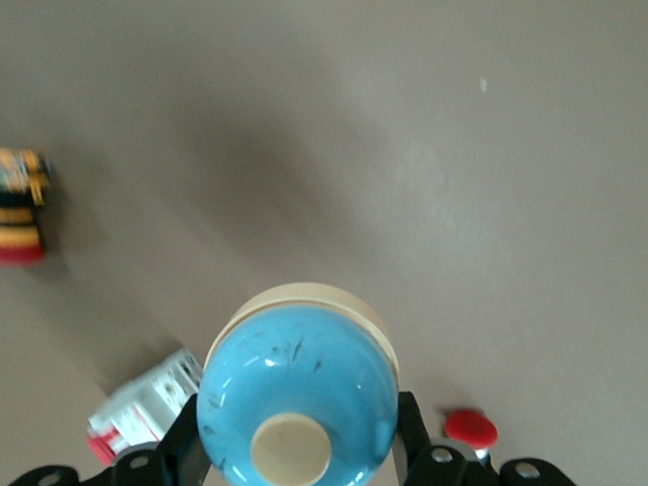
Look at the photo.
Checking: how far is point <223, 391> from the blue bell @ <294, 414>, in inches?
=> I'd say 0.8 in.
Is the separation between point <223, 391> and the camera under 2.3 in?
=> no
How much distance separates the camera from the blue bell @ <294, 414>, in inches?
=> It's about 4.3 in away.
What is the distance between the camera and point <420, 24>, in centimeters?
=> About 29.1 cm from the camera.
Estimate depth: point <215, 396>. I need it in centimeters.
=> About 11.9 cm from the camera.
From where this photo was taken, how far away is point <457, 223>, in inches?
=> Estimated at 12.5 in.
